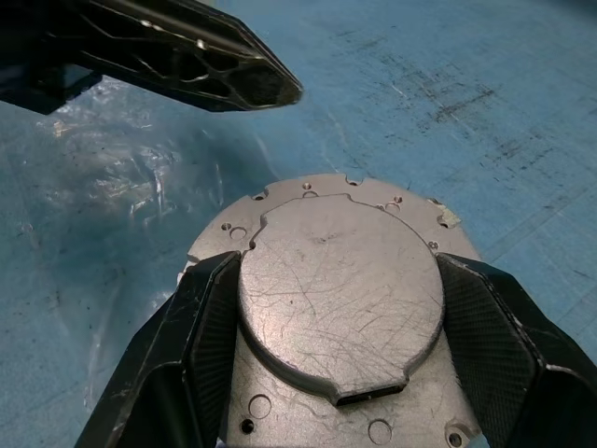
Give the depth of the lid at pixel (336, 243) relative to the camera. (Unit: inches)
Approximately 4.0 in.
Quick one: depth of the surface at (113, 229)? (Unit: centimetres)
Maybe 16.3 cm.
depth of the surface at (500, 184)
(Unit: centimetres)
It's roughly 18.7 cm from the lens.
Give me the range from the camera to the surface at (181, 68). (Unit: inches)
About 4.3 in.
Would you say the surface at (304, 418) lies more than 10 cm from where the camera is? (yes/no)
no
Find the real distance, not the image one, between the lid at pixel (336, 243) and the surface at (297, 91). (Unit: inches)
About 2.1 in.
